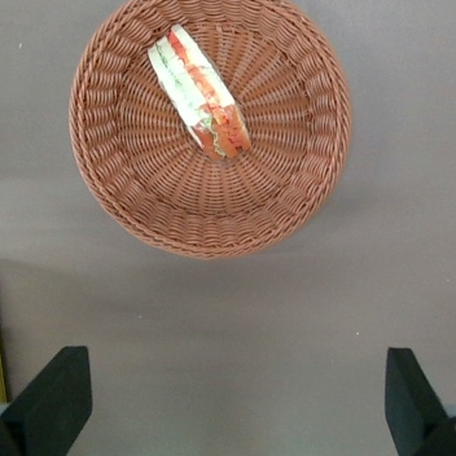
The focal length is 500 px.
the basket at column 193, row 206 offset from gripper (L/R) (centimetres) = 8.6 to the left
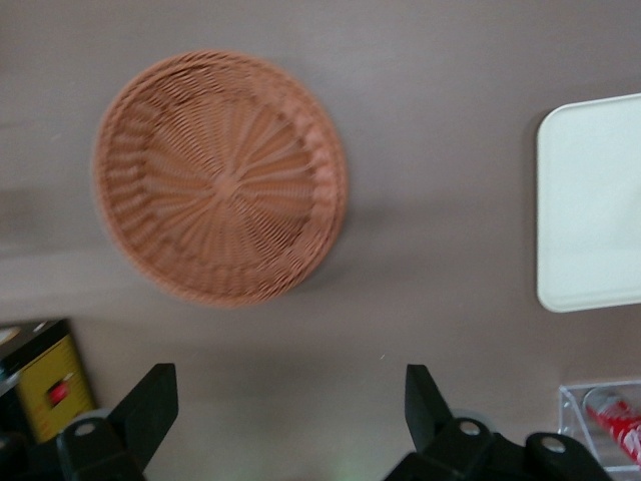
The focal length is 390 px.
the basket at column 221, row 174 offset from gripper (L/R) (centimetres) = 11.4 to the left
